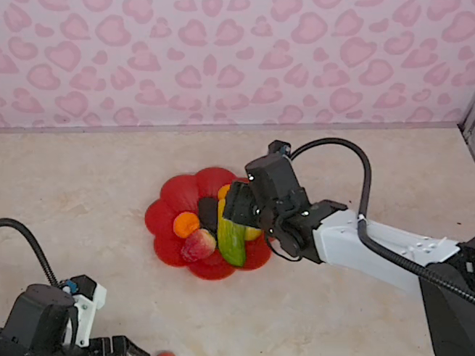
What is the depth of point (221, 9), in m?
1.05
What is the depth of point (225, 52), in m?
1.12
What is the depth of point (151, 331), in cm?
93.1
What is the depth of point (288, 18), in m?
1.06
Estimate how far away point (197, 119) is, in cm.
126.3
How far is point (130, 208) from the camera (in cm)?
110.1
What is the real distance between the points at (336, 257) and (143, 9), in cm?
62.1
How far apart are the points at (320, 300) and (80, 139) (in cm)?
62.1
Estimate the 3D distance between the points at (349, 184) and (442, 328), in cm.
63.2
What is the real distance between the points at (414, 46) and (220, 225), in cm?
55.6
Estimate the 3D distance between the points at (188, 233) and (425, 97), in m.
0.64
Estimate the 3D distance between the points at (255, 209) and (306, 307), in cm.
23.3
